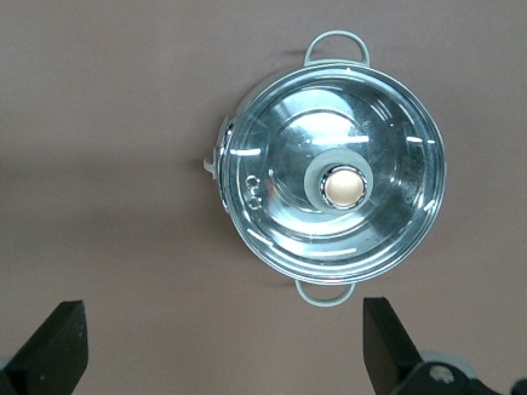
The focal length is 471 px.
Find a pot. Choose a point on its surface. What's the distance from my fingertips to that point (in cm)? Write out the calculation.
Where the fingertips would meet: pixel (225, 307), depth ≈ 16.4 cm
Pot: pixel (338, 186), depth ≈ 44.8 cm
Ahead = object depth − fingertip depth = 44.8 − 16.4 = 28.4 cm
Right of the fingertips ≈ 8.9 cm
Down from the fingertips ≈ -1.2 cm
Distance = √(ahead² + right² + down²) = √(28.4² + 8.9² + (-1.2)²) = 29.8 cm
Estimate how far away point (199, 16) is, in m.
0.61
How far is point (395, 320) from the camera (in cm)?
13.2
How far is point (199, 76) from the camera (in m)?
0.62
